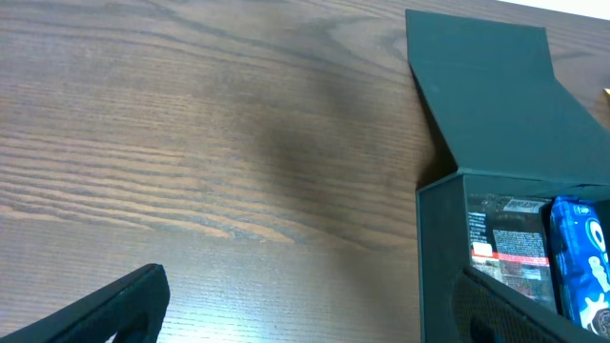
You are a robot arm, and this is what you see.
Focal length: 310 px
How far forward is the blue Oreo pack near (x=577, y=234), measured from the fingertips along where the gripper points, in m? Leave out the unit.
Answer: 0.175
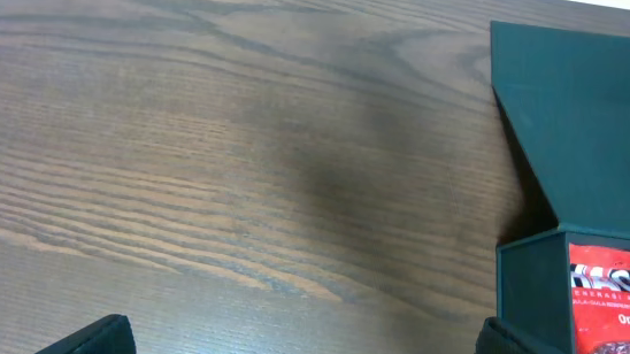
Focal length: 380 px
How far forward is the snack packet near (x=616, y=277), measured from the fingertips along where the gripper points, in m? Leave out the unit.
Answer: 0.151
